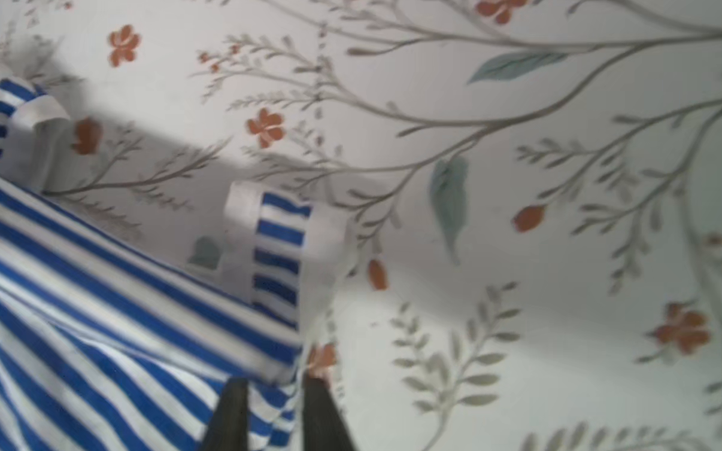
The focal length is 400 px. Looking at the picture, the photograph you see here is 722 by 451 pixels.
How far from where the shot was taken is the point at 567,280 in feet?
0.467

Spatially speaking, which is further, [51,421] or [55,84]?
[55,84]

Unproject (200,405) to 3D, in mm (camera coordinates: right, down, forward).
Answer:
(-52, 53, 128)

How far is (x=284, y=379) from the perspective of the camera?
0.358 feet

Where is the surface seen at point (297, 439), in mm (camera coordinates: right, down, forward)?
(-24, 69, 147)

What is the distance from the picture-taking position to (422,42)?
14.2cm

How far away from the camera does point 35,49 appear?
0.149 metres

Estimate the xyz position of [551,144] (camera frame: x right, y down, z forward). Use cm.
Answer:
(5.8, -2.5, 14.1)

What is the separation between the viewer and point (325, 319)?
0.146m

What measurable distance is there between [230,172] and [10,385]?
10.5 cm

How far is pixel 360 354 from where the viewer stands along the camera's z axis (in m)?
0.146

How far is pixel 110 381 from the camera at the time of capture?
13.0 centimetres

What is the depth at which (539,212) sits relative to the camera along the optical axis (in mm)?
142

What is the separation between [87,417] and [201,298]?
0.069 metres

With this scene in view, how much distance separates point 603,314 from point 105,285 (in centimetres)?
14.7

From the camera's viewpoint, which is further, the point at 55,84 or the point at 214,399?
the point at 55,84

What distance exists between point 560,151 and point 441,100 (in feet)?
0.127

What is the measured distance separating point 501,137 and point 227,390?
0.110 m

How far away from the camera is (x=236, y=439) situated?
0.075 m
